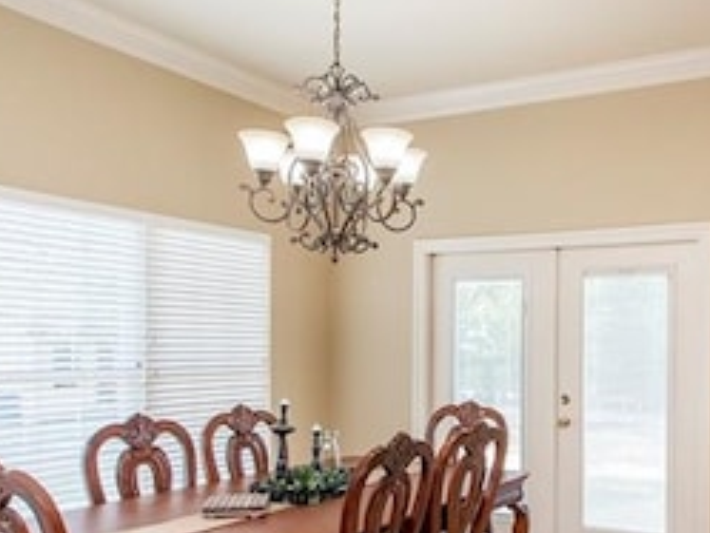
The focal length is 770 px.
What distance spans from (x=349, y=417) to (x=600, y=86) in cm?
281

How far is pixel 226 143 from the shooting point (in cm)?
515

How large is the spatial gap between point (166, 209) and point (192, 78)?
81 cm

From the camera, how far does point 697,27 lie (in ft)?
12.9

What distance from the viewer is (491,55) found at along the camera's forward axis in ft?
14.9

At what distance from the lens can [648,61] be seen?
441 cm

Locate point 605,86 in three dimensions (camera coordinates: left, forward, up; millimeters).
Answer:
(-1539, 4622, 1075)

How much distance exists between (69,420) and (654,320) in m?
3.20

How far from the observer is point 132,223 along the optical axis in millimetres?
4542

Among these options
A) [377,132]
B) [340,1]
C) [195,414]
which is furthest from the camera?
[195,414]

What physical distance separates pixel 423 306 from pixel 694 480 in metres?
2.13

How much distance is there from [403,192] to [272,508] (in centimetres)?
137

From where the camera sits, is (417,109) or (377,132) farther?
(417,109)

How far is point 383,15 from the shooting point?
4146mm

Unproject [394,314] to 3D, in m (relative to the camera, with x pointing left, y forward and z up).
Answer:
(-0.31, 5.42, -0.35)

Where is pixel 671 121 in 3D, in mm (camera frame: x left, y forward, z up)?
(-1861, 4368, 847)

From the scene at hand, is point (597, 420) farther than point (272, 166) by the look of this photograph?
Yes

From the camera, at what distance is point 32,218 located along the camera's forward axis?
4113mm

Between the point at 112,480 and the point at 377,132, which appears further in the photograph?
the point at 112,480

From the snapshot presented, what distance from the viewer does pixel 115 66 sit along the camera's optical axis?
4.56m

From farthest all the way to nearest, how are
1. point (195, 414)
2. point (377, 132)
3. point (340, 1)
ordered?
point (195, 414) > point (340, 1) > point (377, 132)

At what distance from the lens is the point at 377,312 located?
18.1 feet

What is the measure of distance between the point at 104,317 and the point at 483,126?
257cm
